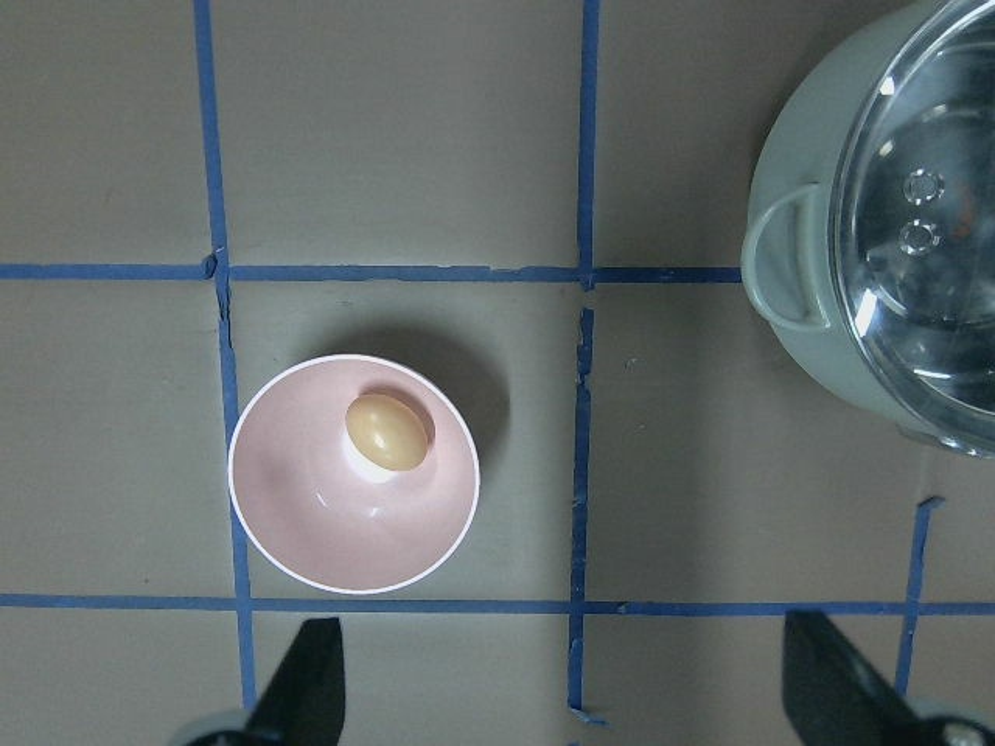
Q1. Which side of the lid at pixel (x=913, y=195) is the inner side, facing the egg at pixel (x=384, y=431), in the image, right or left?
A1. left

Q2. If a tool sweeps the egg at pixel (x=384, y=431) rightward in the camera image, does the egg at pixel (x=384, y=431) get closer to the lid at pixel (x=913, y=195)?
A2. yes

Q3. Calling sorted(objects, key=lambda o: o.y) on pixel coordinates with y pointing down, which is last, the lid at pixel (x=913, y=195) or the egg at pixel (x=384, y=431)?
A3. the egg

